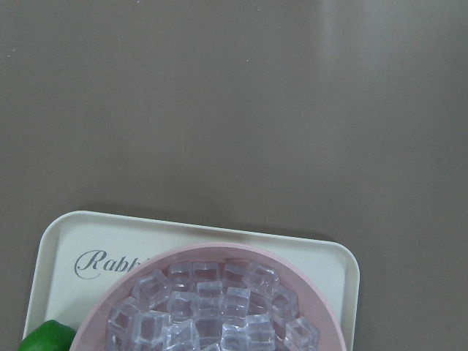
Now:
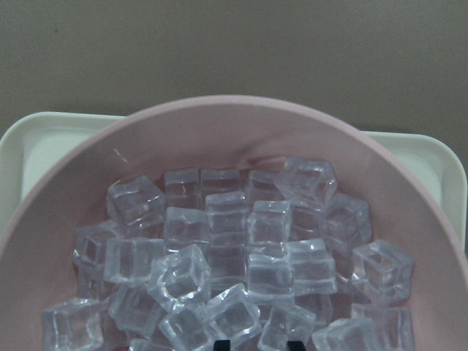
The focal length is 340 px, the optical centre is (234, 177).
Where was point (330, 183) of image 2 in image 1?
[275, 280]
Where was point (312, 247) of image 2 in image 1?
[262, 320]
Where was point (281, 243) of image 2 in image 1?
[243, 318]
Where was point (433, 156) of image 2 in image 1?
[341, 255]
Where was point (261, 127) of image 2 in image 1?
[238, 251]
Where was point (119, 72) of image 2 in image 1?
[136, 182]
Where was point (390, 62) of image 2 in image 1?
[319, 190]
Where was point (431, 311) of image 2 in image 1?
out of view
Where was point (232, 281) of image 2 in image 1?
[212, 340]
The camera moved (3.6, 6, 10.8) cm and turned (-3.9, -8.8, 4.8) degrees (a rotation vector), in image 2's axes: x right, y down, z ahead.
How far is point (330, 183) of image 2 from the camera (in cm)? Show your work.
Match in image 1: (275, 280)
Lens distortion: small
Without the rotation = (275, 280) rotated by (3.9, 8.8, -4.8) degrees = (336, 252)
Disparity in y = 252 − 183 = 69 px
Pixels from centre = 252 − 177 = 75 px
Depth = (focal length × move down − pixels from centre × move ahead) ÷ disparity = (340 × 6 − 75 × 10.8) ÷ 69 = (2040 − 810) ÷ 69 = 1230 ÷ 69 = 17.8 cm
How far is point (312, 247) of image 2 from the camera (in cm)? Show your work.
Match in image 1: (262, 320)
Lens distortion: small
Without the rotation = (262, 320) rotated by (3.9, 8.8, -4.8) degrees = (325, 292)
Disparity in y = 292 − 247 = 45 px
Pixels from centre = 292 − 177 = 115 px
Depth = (focal length × move down − pixels from centre × move ahead) ÷ disparity = (340 × 6 − 115 × 10.8) ÷ 45 = (2040 − 1242) ÷ 45 = 798 ÷ 45 = 17.7 cm
